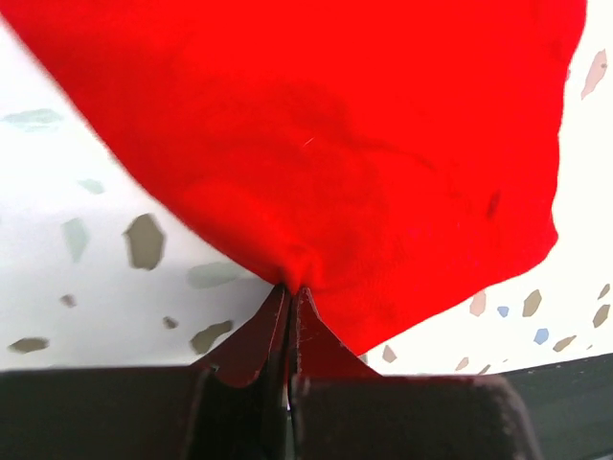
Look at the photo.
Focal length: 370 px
| pixel <143, 182> depth from viewpoint (metres) | 0.12 |
| depth to pixel <521, 181> (metres) | 0.16 |
| pixel <88, 173> depth estimate (metres) | 0.11 |
| pixel <593, 69> distance from lens (metres) | 0.16 |
| pixel <83, 303> depth value (metres) | 0.13 |
